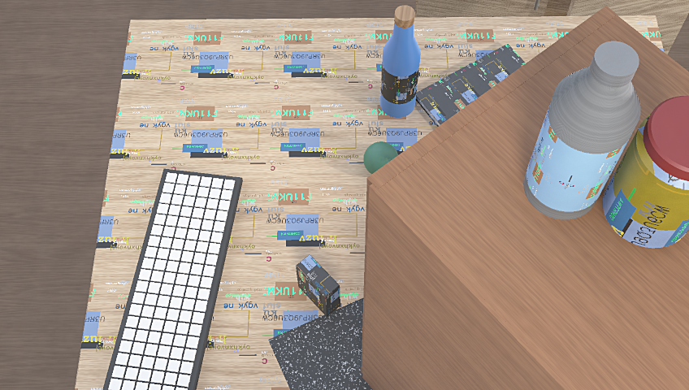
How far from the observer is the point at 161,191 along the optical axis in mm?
1363

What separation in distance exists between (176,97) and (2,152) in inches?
49.88

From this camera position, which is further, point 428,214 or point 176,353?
point 176,353

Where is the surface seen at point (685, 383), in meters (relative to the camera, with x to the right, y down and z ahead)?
(0.260, 0.143, 0.650)

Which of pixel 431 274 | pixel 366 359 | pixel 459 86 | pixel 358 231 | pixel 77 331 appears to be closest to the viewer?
pixel 431 274

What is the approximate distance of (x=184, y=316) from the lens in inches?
49.50

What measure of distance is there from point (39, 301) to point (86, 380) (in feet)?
3.748

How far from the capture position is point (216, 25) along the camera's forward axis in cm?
154.4

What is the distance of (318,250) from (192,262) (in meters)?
0.193

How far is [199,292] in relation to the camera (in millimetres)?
1276

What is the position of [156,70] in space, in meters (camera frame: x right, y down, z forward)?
(-0.330, -0.219, 1.496)

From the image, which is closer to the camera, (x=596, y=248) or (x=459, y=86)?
(x=596, y=248)

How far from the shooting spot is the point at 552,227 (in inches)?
28.15

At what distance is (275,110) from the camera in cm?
145.4

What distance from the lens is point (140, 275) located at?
1289mm

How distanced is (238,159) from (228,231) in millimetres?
141

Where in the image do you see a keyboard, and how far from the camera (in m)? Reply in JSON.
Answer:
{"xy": [175, 283], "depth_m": 1.285}

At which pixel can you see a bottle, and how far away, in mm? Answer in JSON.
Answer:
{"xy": [584, 134], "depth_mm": 610}

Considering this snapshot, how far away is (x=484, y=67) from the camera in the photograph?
147.6 centimetres
